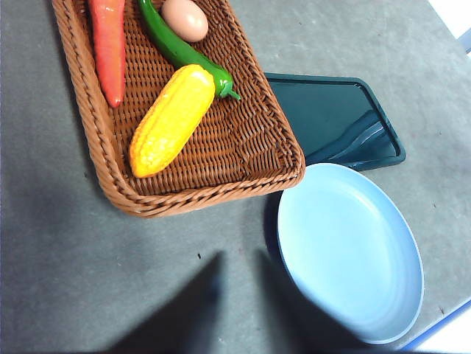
(1) After mirroring the image left-to-right, on which side of the gripper, left or right, would the tan egg located at (182, 15) sit?
Solution: right
(2) Moving your eyes downward from the top of the picture, which do you hit first: the tan egg located at (182, 15) or the corn located at (165, 128)?
Solution: the tan egg
